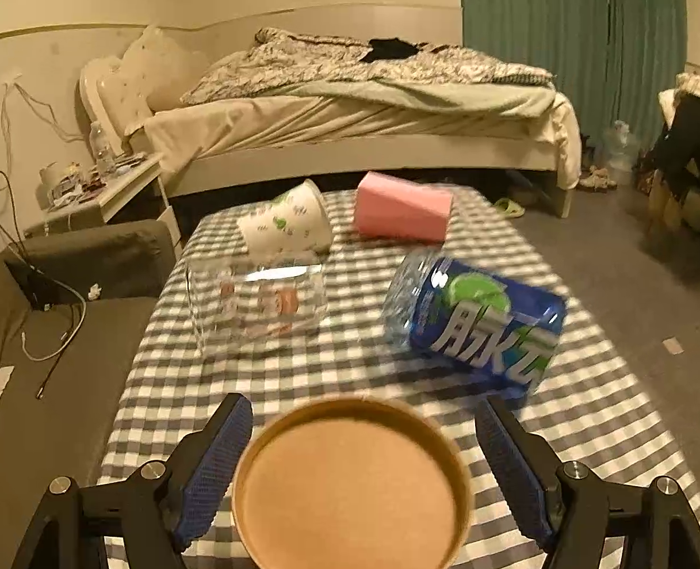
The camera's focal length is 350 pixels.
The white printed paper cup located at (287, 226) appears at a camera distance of 324 mm.
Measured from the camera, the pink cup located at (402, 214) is 352 mm away.
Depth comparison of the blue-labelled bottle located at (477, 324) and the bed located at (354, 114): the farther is the bed.
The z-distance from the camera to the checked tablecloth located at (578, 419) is 187 mm.
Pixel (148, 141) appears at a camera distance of 1224 mm.
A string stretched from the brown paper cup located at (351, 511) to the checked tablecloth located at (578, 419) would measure 180 mm.
